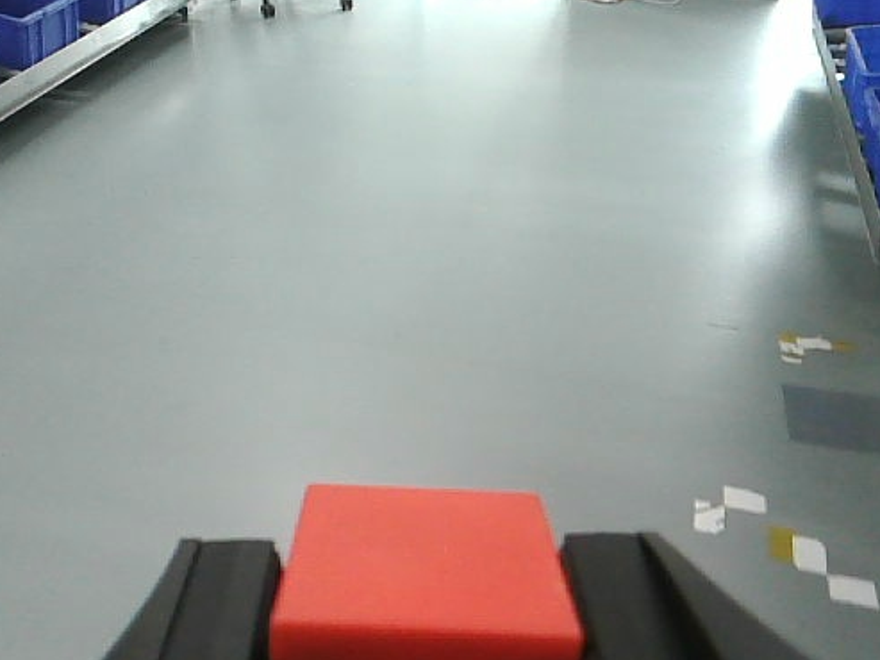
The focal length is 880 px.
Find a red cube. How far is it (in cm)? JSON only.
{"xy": [425, 648], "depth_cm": 9.2}
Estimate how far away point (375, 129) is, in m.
8.537
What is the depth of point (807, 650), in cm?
118.5
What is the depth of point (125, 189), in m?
7.155
